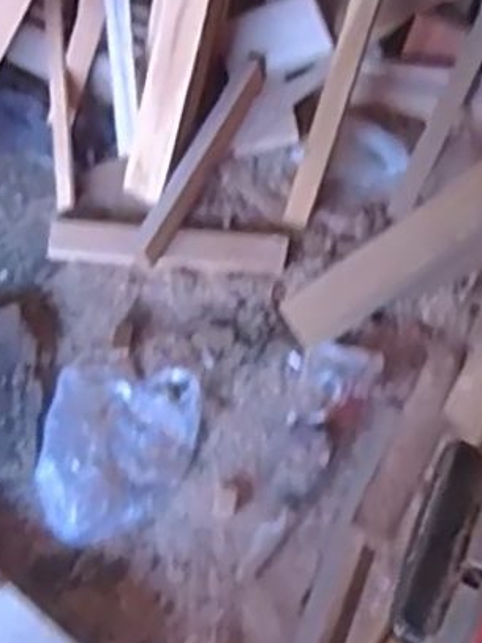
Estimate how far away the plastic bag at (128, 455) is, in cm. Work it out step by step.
Endpoints: (94, 364), (94, 545)
Real span ≈ 23.7 cm
Span in pixels = 545 - 364 = 181 px
Focal length ≈ 970 px
Distance = focal length · real span / span in pixels = 970 · 23.7 / 181 = 127.0 cm
